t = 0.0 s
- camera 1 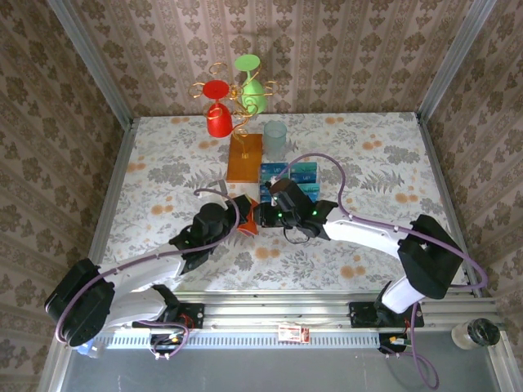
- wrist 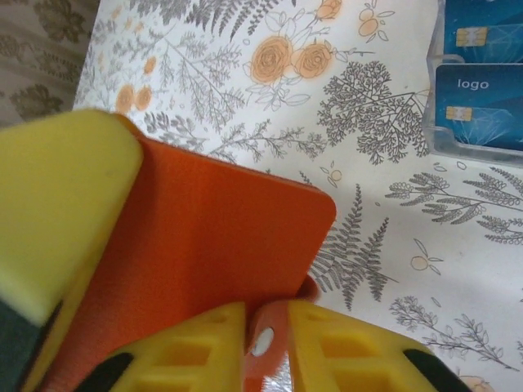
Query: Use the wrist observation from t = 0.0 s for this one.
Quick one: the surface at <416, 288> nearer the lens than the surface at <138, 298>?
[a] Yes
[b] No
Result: [b]
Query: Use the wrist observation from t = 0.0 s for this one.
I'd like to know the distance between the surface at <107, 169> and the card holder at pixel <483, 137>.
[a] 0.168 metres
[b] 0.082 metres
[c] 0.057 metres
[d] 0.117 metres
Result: [a]
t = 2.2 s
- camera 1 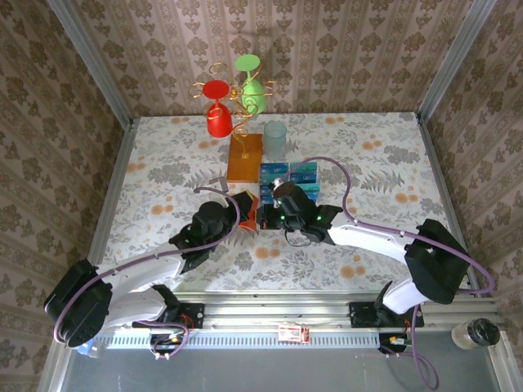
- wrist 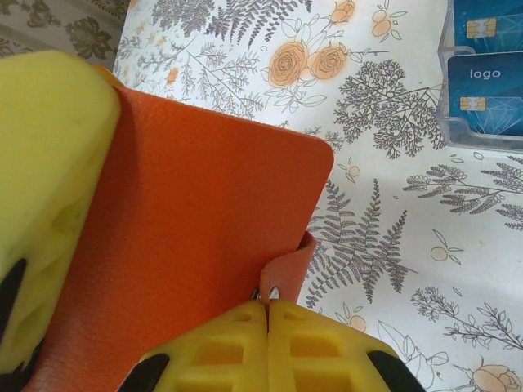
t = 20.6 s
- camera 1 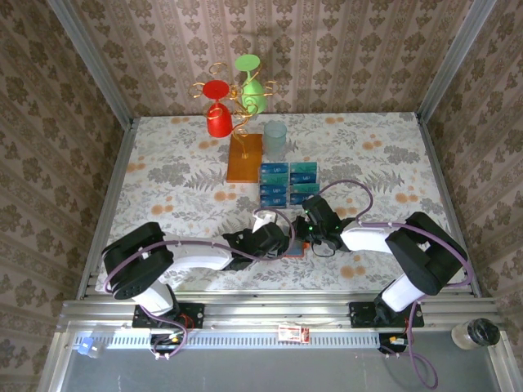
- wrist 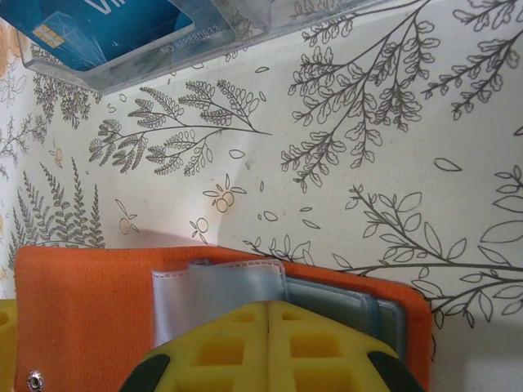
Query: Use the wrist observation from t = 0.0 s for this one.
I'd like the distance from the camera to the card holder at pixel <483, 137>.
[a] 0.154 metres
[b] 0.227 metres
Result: [a]
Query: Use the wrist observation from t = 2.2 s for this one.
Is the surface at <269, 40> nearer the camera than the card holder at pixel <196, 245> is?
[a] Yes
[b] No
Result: [b]
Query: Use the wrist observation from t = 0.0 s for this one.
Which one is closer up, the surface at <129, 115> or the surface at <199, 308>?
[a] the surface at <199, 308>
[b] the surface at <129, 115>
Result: [a]
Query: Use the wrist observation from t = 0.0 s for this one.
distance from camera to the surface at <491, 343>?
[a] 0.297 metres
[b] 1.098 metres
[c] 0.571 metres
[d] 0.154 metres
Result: [d]
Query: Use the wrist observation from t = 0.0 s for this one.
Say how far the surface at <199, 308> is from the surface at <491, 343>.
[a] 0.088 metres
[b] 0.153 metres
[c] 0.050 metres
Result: [b]
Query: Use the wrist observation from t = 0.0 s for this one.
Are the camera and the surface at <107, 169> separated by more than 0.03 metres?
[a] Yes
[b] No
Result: [a]
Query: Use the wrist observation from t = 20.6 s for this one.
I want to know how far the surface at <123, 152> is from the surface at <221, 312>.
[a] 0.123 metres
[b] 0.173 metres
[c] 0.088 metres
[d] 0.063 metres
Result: [c]
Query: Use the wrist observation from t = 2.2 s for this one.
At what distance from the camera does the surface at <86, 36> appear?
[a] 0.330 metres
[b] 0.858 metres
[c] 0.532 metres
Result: [c]
